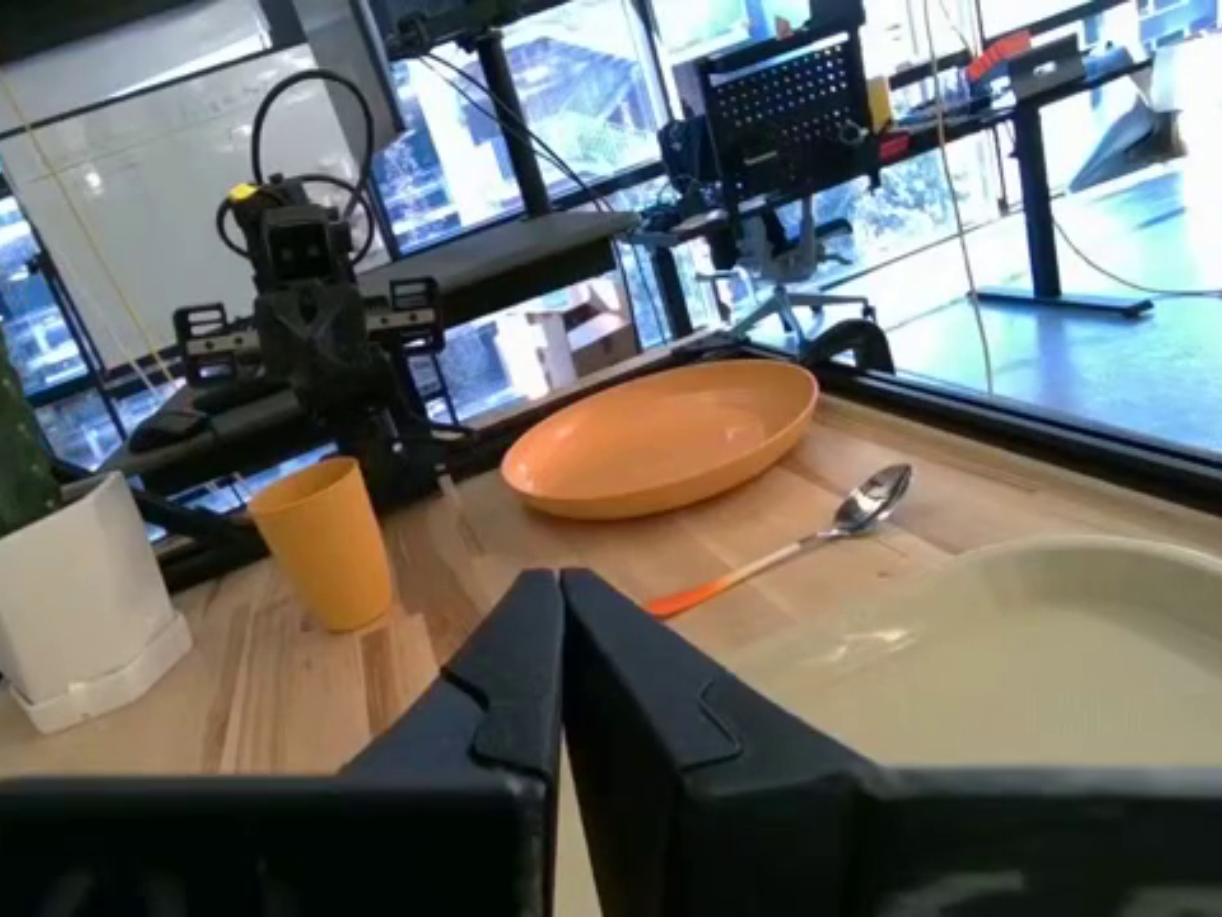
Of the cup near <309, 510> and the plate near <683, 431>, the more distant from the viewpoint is the plate.
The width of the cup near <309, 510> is 6.9cm.
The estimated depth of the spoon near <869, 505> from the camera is 48.1cm.
